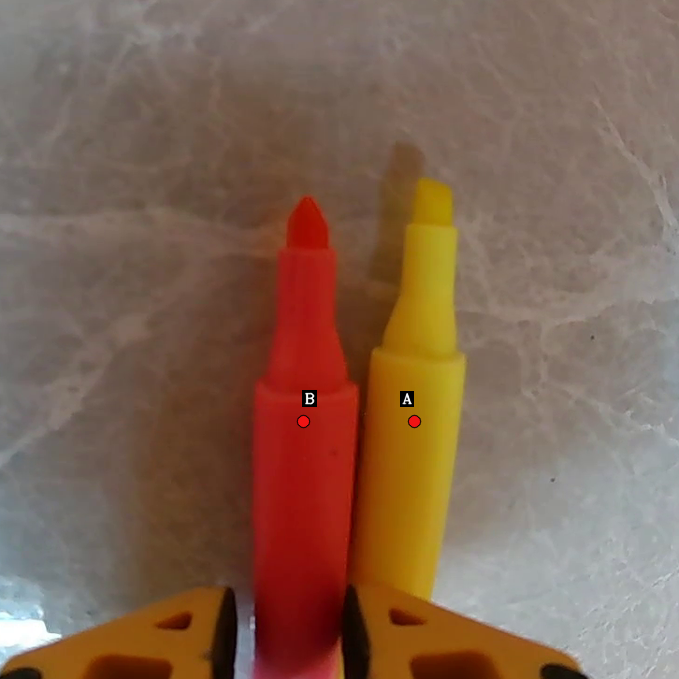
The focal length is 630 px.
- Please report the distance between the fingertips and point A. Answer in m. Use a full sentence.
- Distance from the claw tips to point A is estimated at 0.034 meters.
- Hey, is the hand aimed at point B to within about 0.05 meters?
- Yes.
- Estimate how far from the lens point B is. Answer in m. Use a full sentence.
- The z-distance from the camera to point B is 0.081 meters.
